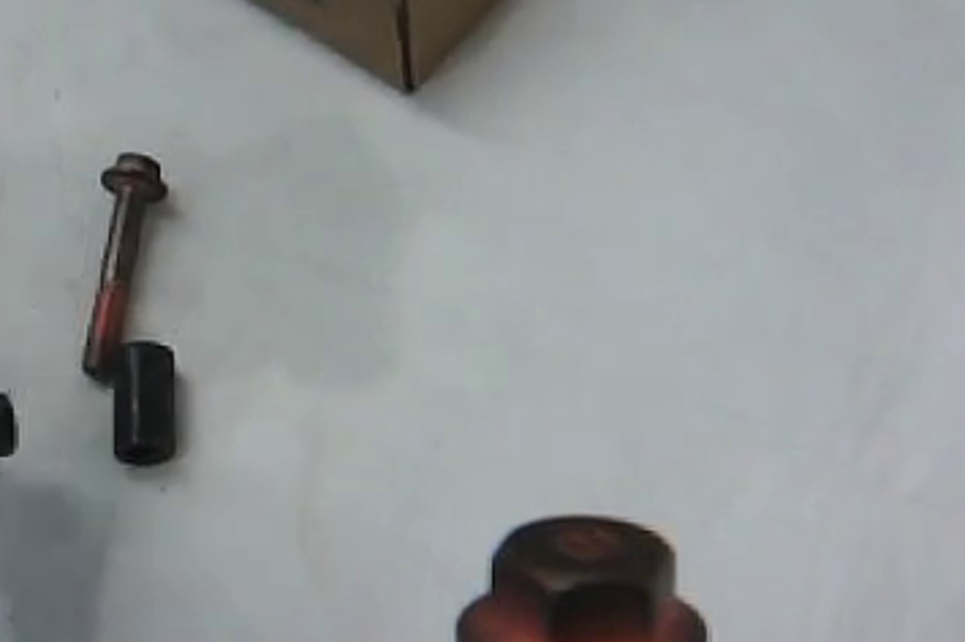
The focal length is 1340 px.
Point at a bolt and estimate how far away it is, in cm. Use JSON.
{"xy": [131, 178], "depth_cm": 43.3}
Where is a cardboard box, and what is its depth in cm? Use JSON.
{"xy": [392, 6], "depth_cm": 43.5}
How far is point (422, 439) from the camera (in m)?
0.420
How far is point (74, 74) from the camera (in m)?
0.467
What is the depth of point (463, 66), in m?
0.479
